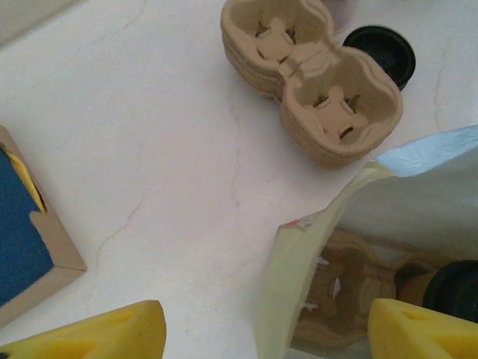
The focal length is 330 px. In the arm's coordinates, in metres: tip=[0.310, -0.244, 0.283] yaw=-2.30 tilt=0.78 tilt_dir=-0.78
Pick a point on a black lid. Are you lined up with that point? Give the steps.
Black lid: pixel (382, 43)
Where the gripper would land if it went straight down: (255, 308)
Error right in the picture ≈ 0.158 m
Error up in the picture ≈ 0.310 m
Picture right, in the arm's axes = (cos(yaw), sin(yaw)) = (cos(-2.30), sin(-2.30)) = (-0.666, -0.746)
Picture up, in the arm's axes = (-sin(yaw), cos(yaw)) = (0.746, -0.666)
Move = error right × picture right + error up × picture up = 0.158 × (-0.666, -0.746) + 0.310 × (0.746, -0.666) = (0.126, -0.324) m
Goal = tip + move = (0.310, -0.244) + (0.126, -0.324) = (0.436, -0.568) m
Length of the move = √(0.126² + (-0.324)²) = 0.348 m
Lined up (within 0.02 m)? 0.348 ≥ 0.02, so no
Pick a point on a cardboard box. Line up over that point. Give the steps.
Cardboard box: pixel (36, 261)
Where the gripper would land if it went straight down: (255, 308)
Error right in the picture ≈ -0.200 m
Error up in the picture ≈ 0.042 m
Picture right, in the arm's axes = (cos(yaw), sin(yaw)) = (cos(-2.30), sin(-2.30)) = (-0.666, -0.746)
Picture up, in the arm's axes = (-sin(yaw), cos(yaw)) = (0.746, -0.666)
Move = error right × picture right + error up × picture up = -0.200 × (-0.666, -0.746) + 0.042 × (0.746, -0.666) = (0.165, 0.121) m
Goal = tip + move = (0.310, -0.244) + (0.165, 0.121) = (0.475, -0.123) m
Length of the move = √(0.165² + 0.121²) = 0.205 m
Lined up before the move (within 0.02 m)? 0.205 ≥ 0.02, so no
